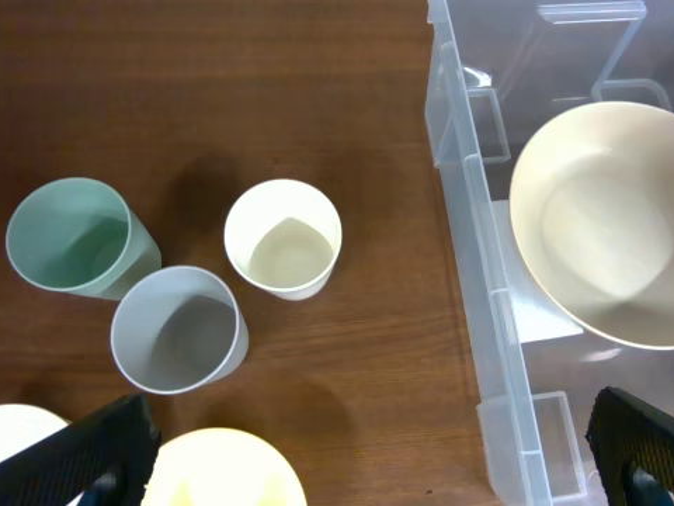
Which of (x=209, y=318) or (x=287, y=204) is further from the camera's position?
(x=209, y=318)

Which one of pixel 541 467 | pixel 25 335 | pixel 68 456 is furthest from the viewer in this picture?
pixel 25 335

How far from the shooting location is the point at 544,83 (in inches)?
16.04

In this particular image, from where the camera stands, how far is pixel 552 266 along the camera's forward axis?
1.202ft

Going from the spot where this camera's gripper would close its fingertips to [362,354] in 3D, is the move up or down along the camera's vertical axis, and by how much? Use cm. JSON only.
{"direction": "down", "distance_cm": 4.7}

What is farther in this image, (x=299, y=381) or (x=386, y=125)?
(x=386, y=125)

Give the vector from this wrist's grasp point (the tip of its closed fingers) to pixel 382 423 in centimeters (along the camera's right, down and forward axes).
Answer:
(2.7, 9.6, 25.0)

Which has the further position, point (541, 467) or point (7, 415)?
point (7, 415)

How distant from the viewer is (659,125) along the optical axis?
35.9 centimetres

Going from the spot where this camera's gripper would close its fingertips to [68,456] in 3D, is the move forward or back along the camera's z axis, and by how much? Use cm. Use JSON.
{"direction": "back", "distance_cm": 2.2}

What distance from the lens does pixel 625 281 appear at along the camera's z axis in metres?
0.36

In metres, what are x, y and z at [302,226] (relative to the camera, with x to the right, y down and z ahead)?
(-0.027, -0.021, 0.376)

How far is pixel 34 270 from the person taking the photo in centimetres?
31.2

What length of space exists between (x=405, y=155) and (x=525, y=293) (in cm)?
16.2

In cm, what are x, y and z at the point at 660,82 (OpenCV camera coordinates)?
(31.9, -16.9, 41.9)

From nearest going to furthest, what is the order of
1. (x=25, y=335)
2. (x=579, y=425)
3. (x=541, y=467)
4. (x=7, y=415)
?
(x=541, y=467), (x=7, y=415), (x=579, y=425), (x=25, y=335)

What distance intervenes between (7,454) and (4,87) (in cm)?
31.9

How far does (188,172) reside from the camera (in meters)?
0.41

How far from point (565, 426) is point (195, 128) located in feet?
1.32

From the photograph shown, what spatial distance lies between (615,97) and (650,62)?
0.04 metres

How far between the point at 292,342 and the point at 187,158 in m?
0.19

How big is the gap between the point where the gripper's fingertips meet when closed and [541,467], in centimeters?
16.1

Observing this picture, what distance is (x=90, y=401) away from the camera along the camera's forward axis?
1.168 feet

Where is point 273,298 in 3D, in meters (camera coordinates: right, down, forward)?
(-0.051, 0.037, 0.376)

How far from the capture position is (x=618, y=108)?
0.36 meters

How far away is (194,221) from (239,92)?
134 mm

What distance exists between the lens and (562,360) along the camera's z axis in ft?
1.16
